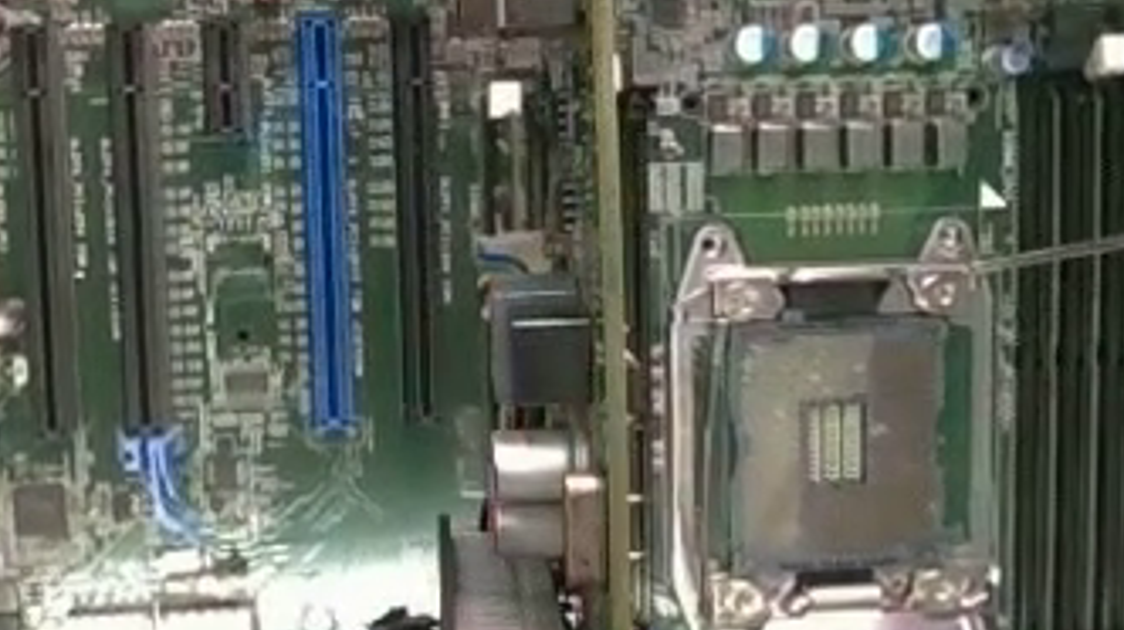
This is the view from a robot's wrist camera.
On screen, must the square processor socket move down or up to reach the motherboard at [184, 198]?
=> up
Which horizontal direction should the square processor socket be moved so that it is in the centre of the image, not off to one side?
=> left
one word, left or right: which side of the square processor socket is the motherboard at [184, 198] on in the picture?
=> left
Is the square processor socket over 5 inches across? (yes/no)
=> no
